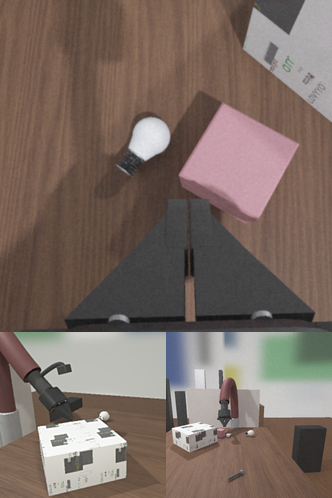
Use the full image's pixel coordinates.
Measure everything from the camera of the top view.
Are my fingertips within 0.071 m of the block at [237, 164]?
Yep
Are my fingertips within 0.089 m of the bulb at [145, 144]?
Yep
